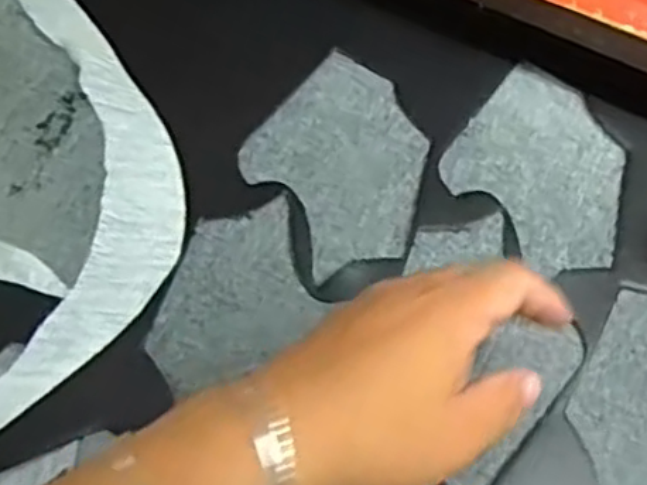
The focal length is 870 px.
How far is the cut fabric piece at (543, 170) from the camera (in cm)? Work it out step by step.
Edge pixels: (463, 129), (612, 263)
Real size ≈ 11.4 cm
Size in pixels = √((612 − 463)² + (263 − 129)²) = 200 px
Depth = focal length × real size ÷ size in pixels = 870 × 11.4 ÷ 200 = 49.6 cm
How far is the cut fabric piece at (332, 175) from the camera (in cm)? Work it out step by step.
Edge pixels: (299, 86), (400, 257)
Real size ≈ 11.2 cm
Size in pixels = √((400 − 299)² + (257 − 86)²) = 199 px
Depth = focal length × real size ÷ size in pixels = 870 × 11.2 ÷ 199 = 49.0 cm
